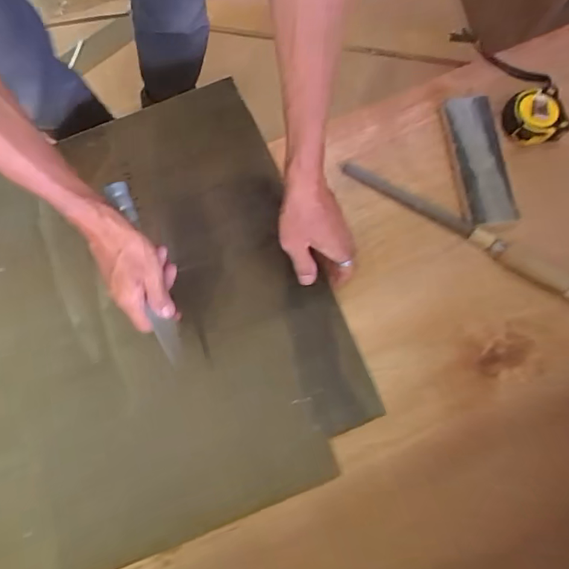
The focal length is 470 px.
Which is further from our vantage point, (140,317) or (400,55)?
(400,55)

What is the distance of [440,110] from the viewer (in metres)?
0.65

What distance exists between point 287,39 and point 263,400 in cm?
38.9

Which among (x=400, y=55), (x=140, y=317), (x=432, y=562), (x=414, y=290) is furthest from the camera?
(x=400, y=55)

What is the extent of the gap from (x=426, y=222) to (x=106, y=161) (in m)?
0.46

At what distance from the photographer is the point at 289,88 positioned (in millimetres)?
389

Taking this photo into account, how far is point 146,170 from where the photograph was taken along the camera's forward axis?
0.63m

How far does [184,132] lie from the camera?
25.78 inches

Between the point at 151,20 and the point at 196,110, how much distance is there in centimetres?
14.9

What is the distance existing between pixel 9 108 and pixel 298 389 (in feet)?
1.35

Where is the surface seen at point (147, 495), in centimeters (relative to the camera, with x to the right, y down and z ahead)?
(-15.5, 23.2, 54.7)

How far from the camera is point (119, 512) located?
54.5cm

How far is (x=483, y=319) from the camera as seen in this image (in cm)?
63.7

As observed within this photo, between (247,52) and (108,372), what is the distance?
0.96 metres

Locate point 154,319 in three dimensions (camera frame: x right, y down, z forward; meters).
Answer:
(-0.140, 0.035, 0.499)

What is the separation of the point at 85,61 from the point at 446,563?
46.69 inches

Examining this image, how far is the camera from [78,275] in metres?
0.56

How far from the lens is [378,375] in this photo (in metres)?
0.61

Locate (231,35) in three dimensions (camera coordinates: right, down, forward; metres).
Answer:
(-0.143, -0.678, 1.192)

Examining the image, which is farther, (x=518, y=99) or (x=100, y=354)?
(x=518, y=99)

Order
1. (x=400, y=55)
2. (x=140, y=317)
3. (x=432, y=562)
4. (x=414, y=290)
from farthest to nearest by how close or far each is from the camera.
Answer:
(x=400, y=55), (x=414, y=290), (x=432, y=562), (x=140, y=317)

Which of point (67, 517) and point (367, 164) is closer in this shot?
point (67, 517)

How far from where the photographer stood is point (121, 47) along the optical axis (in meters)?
1.04
